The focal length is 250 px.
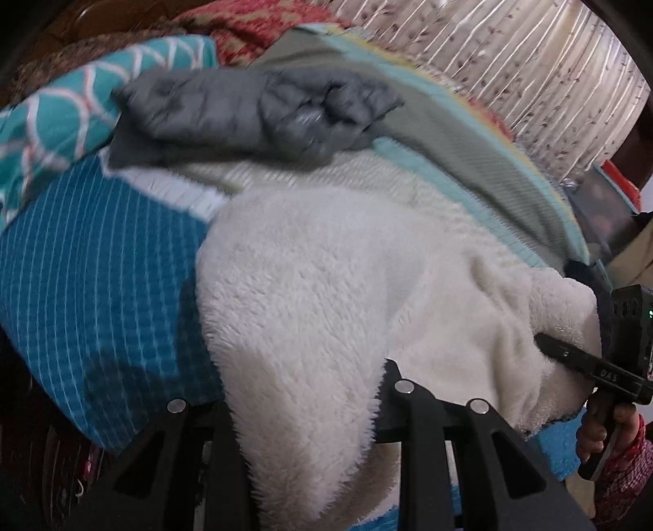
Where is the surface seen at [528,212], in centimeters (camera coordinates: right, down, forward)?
(59.4, -18.7, 54.7)

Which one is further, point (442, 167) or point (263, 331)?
point (442, 167)

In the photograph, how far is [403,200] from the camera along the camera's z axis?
1.168ft

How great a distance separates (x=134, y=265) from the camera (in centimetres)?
15.3

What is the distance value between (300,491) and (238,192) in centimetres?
25.2

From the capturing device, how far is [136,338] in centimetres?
12.6

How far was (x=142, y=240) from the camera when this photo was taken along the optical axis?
168mm

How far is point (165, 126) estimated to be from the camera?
177mm

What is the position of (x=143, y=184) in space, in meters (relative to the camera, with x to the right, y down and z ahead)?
(-0.193, -0.096, 0.200)

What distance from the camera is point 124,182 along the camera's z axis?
0.19m

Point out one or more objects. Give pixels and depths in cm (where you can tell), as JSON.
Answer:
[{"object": "teal pillow", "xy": [61, 122]}, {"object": "grey jacket", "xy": [253, 119], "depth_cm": 23.2}]

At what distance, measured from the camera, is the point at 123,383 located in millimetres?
104

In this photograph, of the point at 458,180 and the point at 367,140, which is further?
the point at 458,180

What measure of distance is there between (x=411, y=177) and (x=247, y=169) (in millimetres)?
302

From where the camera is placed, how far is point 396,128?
480mm

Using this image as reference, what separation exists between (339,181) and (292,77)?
7.43 inches

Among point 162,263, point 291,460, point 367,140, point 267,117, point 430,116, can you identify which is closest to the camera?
point 291,460

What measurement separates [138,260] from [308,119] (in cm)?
25.4
